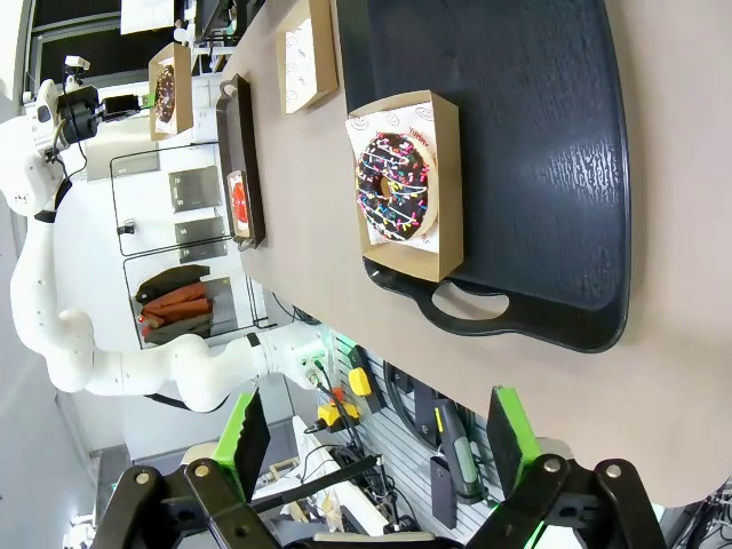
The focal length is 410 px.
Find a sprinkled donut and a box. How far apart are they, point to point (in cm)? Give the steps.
Sprinkled donut: at (395, 170), depth ≈ 32.6 cm
Box: at (174, 56), depth ≈ 47.0 cm
Offset across the image ≈ 36.6 cm
Depth offset = 47.0 − 32.6 = 14.4 cm
Straight-line distance = √(offset across the image² + depth offset²) = √(36.6² + 14.4²) = 39.3 cm
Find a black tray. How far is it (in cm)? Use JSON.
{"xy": [527, 68], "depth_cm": 23.5}
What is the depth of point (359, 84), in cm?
38.9
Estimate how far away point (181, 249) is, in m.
3.873
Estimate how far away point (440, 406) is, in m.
0.609
